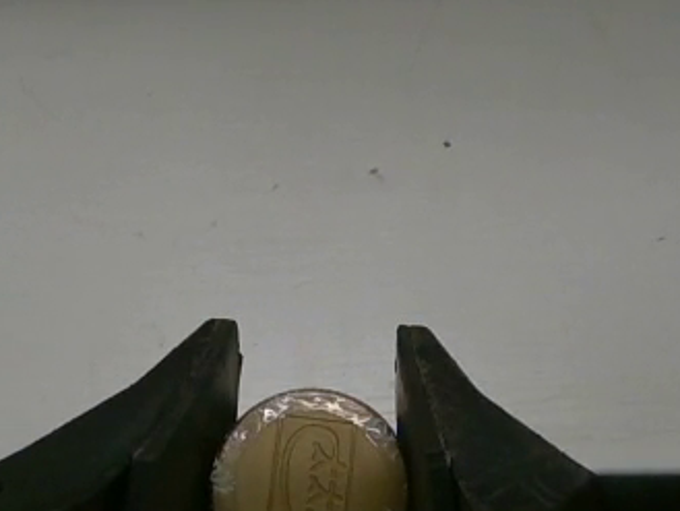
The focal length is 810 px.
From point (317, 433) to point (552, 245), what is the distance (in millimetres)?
321

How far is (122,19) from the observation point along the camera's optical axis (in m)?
0.472

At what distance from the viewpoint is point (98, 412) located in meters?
0.100

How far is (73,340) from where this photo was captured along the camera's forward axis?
379mm

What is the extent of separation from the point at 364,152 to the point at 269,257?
0.265ft

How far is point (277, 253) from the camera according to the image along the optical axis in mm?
406

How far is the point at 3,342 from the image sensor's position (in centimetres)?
37.7

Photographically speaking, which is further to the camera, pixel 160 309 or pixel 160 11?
pixel 160 11

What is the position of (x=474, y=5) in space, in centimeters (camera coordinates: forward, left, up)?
(49.1, -8.2, 15.2)

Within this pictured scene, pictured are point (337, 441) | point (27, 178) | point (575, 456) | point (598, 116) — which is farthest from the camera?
point (598, 116)

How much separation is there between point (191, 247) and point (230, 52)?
12.7cm

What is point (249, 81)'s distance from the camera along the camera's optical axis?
1.493 feet

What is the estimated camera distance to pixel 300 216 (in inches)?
16.38

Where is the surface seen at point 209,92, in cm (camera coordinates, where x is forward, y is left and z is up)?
(45.1, 7.2, 9.1)

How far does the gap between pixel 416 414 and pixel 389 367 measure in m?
0.273

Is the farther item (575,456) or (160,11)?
(160,11)

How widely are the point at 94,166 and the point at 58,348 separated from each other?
10.1 cm

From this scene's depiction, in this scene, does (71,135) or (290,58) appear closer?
(71,135)

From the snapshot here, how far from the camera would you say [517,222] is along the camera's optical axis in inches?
16.56

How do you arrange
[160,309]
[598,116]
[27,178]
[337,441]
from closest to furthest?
[337,441] → [160,309] → [27,178] → [598,116]

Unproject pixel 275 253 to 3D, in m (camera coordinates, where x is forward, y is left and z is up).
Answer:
(0.406, 0.032, 0.001)

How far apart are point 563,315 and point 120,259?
8.61 inches

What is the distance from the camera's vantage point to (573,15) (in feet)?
1.607
